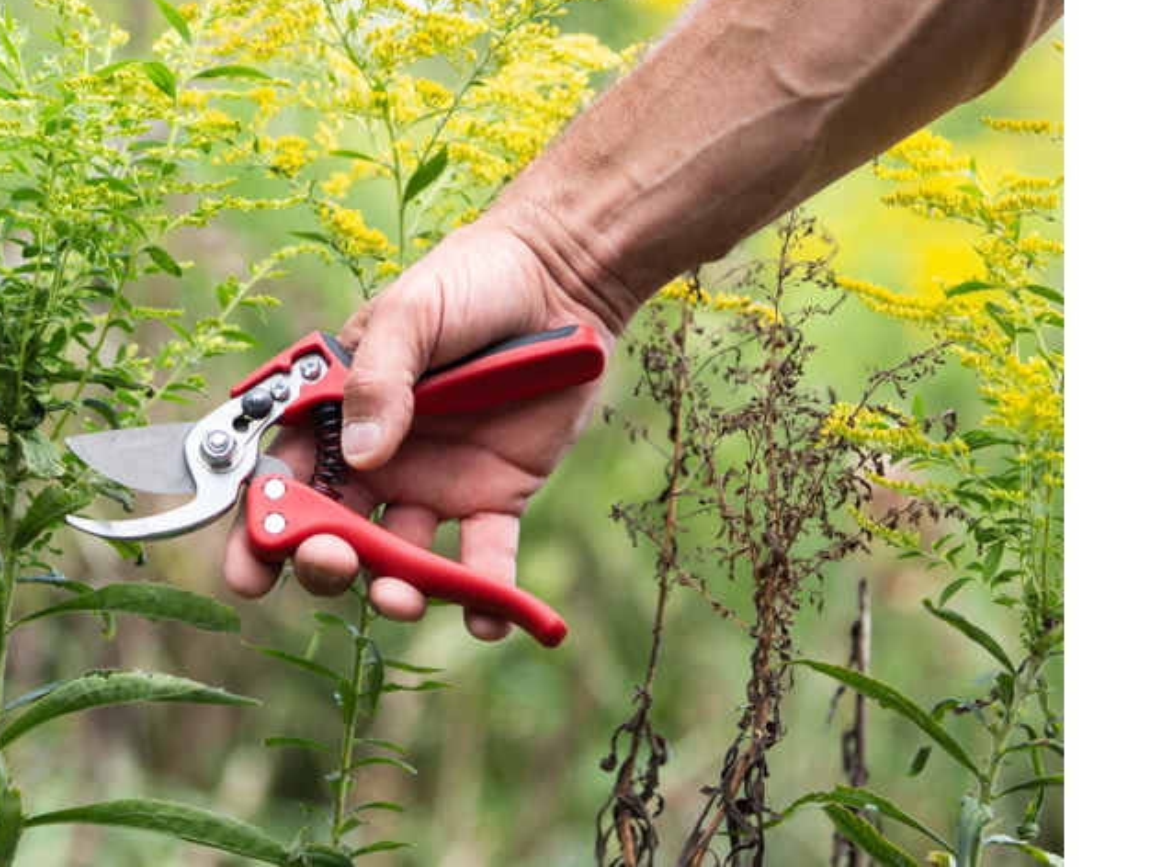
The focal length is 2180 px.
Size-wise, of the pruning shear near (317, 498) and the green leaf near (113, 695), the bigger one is the pruning shear.
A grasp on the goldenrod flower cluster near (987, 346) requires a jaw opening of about 0.089 m.
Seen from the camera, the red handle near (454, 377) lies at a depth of 0.823 m.
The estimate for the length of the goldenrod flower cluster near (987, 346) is 0.181 m.
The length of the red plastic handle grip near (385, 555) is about 0.127 m.
